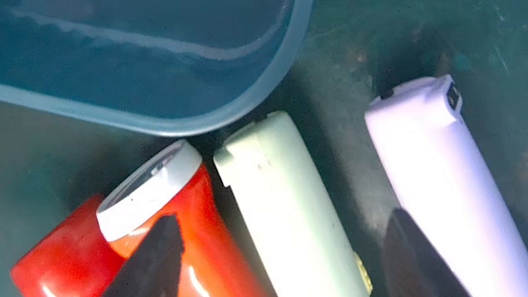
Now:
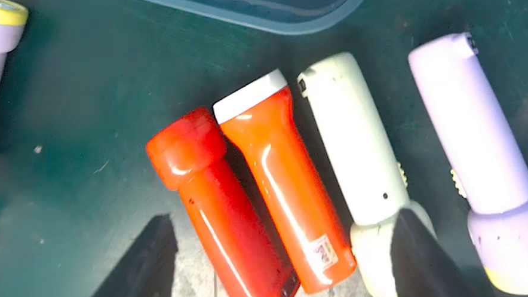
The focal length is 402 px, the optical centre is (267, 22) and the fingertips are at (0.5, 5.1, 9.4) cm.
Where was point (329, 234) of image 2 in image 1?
out of view
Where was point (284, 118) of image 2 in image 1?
[197, 217]
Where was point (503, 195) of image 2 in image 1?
out of view
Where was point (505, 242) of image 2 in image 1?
out of view
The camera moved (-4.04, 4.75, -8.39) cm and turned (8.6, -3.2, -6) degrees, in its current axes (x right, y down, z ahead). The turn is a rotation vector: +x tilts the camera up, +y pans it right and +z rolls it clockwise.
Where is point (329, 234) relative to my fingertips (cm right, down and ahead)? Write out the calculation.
Match in image 1: out of view, so can't triangulate
Depth: about 23.9 cm
Right of the camera: about 3.7 cm
Down from the camera: about 11.8 cm
From the fingertips = (right, down, depth) - fingertips = (3.7, 11.8, 23.9) - (0.5, 5.1, 9.4) = (3.2, 6.7, 14.5) cm
Between the fingers? no
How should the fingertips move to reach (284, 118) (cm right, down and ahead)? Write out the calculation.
Match in image 1: (197, 217)
Lens distortion: small
Without the rotation = (197, 217) rotated by (-8.6, 3.2, 6) degrees = (190, 287)
Disparity in y = 287 - 118 = 169 px
Pixels from centre = 287 - 22 = 265 px
Depth = (focal length * move down - pixels from centre * move ahead) / disparity = (402 * 4.75 - 265 * (-8.39)) / 169 = (1909.5 - (-2223.35)) / 169 = 4132.85 / 169 = 24.5 cm
Right of the camera: about 1.0 cm
Down from the camera: about 5.4 cm
From the fingertips = (right, down, depth) - fingertips = (1.0, 5.4, 24.5) - (0.5, 5.1, 9.4) = (0.5, 0.3, 15.1) cm
Between the fingers? no
